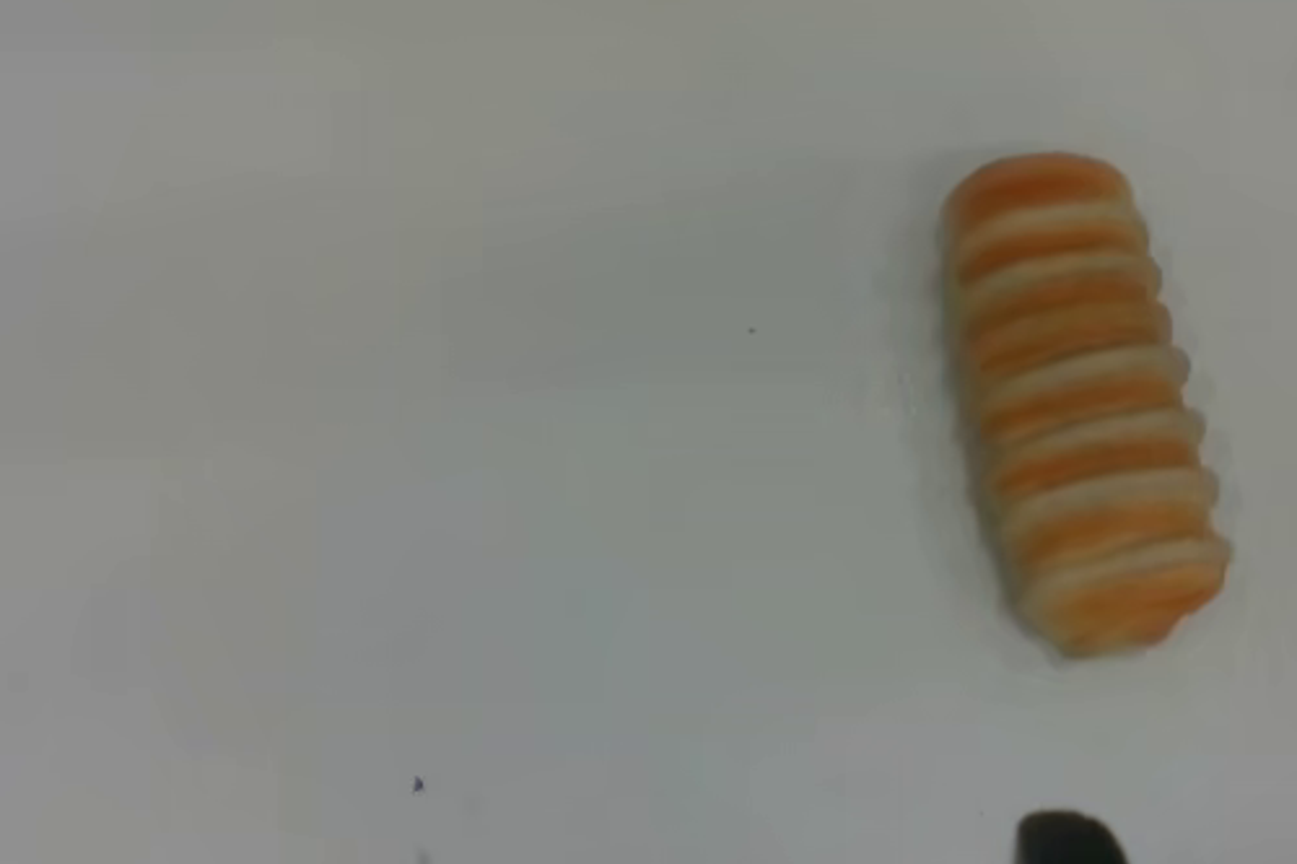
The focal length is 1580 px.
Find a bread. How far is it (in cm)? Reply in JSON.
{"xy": [1101, 489], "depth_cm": 43.1}
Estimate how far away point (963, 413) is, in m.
0.477
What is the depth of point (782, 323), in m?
0.482
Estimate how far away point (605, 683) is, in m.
0.451
